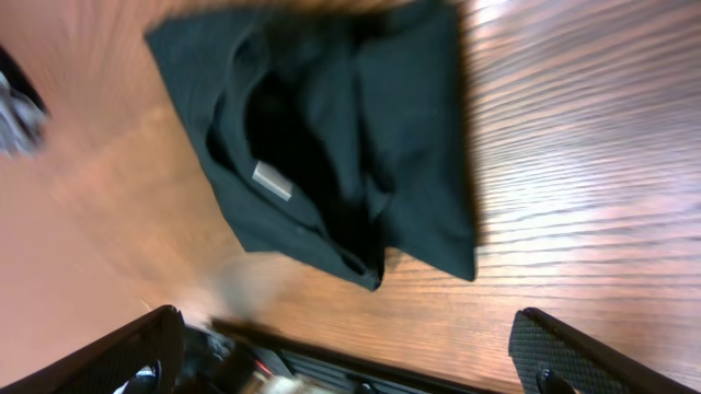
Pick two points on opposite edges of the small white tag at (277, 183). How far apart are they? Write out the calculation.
True size ≈ 2.4 cm
Opposite edges: (255, 168), (290, 192)
Apparent size = √((290 - 255)² + (192 - 168)²) = 42 px
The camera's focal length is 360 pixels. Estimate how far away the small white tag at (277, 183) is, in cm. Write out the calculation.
Distance from the camera = focal length · true size / apparent size = 360 · 2.4 / 42 = 20.6 cm
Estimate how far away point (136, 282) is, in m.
0.933
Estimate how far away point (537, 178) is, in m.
0.196
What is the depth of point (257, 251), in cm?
34.1
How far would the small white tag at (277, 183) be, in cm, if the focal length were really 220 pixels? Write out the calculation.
Distance from the camera = focal length · true size / apparent size = 220 · 2.4 / 42 = 12.6 cm
